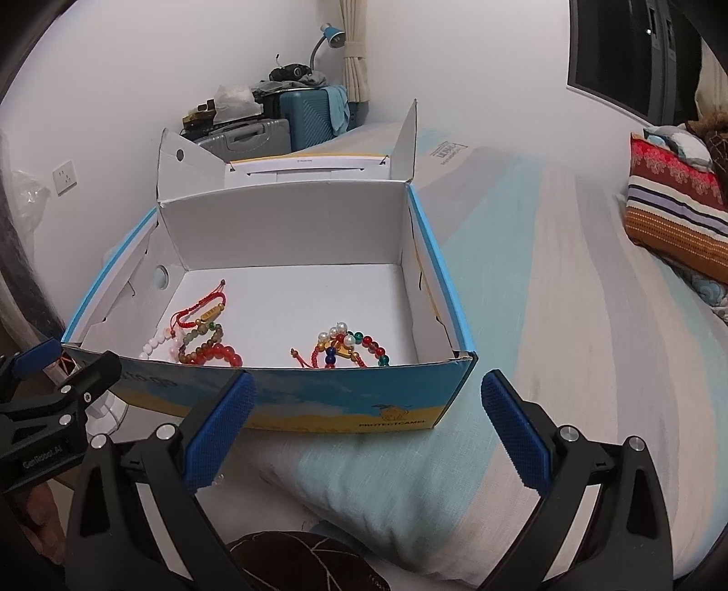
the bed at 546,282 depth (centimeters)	37
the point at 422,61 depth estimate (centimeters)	95
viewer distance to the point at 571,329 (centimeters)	29
